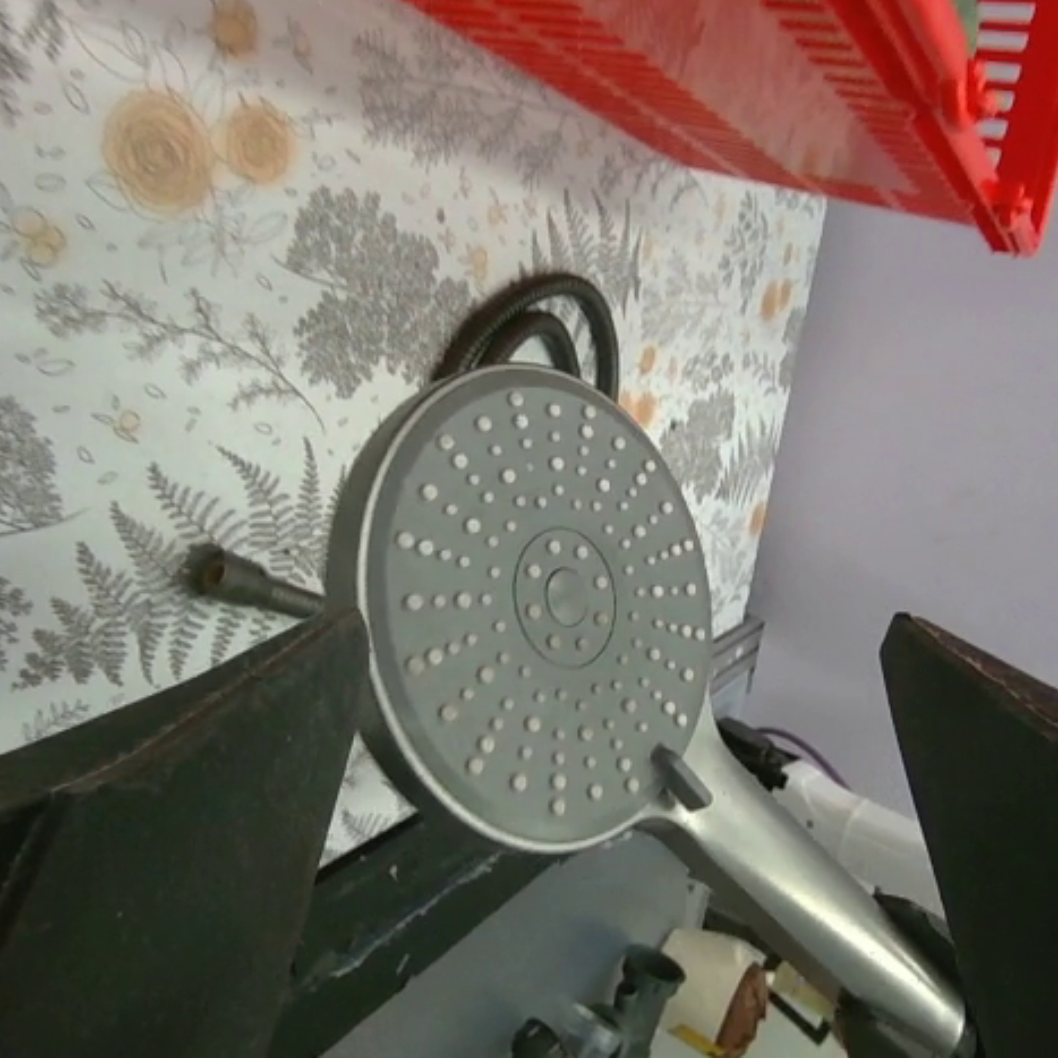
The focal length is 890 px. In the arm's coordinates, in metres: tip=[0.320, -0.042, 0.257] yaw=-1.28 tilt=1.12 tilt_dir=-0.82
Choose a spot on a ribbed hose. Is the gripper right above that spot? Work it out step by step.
Ribbed hose: pixel (506, 322)
Where the gripper would land: (347, 544)
Offset right in the picture ≈ 0.273 m
Offset up in the picture ≈ -0.036 m (measured in the arm's xy plane; from this camera angle, the point appears above the landing spot)
Picture right, in the arm's axes = (cos(yaw), sin(yaw)) = (cos(-1.28), sin(-1.28)) = (0.287, -0.958)
Picture up, in the arm's axes = (-sin(yaw), cos(yaw)) = (0.958, 0.287)
Move = offset right × picture right + offset up × picture up = 0.273 × (0.287, -0.958) + (-0.036) × (0.958, 0.287) = (0.044, -0.272) m
Target = tip + move = (0.320, -0.042) + (0.044, -0.272) = (0.364, -0.314) m
Distance to move = √(0.044² + (-0.272)²) = 0.276 m
Lined up (within 0.02 m)? 0.276 ≥ 0.02, so no
